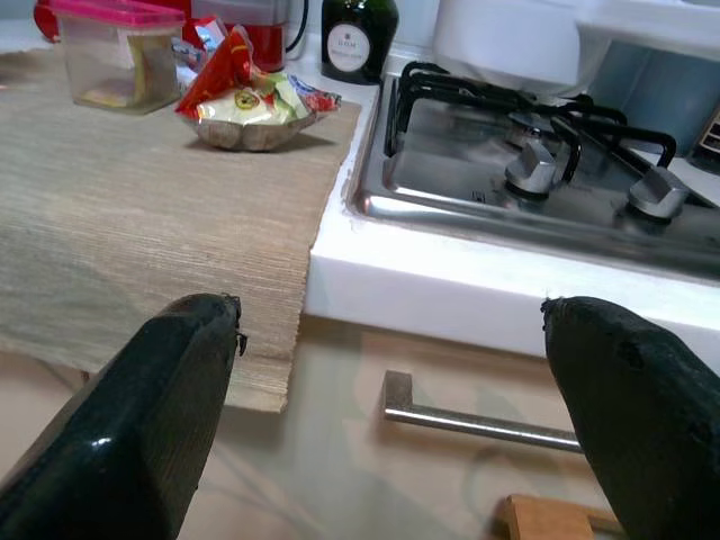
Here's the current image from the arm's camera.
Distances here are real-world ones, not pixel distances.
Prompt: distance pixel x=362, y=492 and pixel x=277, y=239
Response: About 19.9 centimetres.

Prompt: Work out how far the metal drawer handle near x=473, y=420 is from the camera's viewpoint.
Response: About 24.8 centimetres.

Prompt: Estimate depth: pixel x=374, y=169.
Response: About 27.5 centimetres.

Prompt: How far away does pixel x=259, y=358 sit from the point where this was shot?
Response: About 20.4 centimetres.

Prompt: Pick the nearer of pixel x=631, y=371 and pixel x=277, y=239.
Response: Pixel x=631, y=371.

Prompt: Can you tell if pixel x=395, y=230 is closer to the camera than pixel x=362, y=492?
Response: Yes.

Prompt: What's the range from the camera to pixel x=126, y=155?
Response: About 25.9 centimetres.

